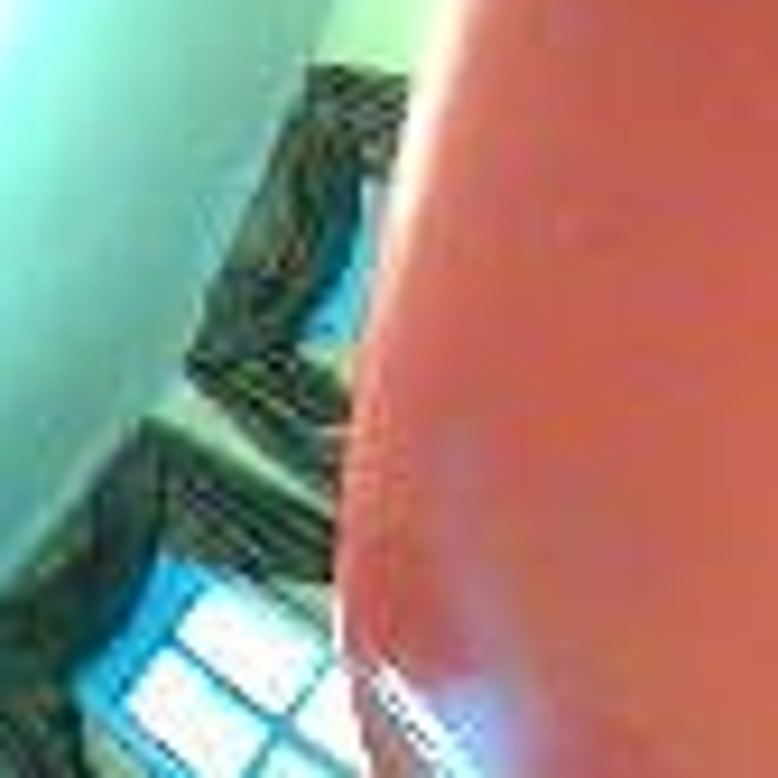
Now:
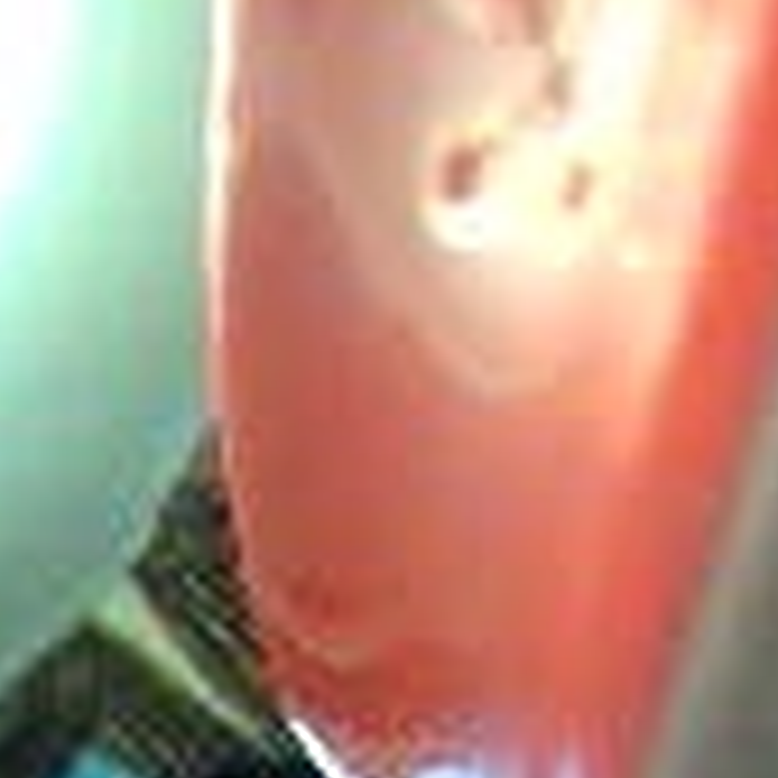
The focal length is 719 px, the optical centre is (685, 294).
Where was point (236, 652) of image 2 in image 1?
[303, 432]
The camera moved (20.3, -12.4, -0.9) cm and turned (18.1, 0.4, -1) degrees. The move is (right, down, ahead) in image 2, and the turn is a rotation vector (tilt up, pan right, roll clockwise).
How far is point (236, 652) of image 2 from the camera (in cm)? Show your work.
In image 1: (303, 432)
Lens distortion: too large to triangulate
Depth by eye ≈ 231.8 cm
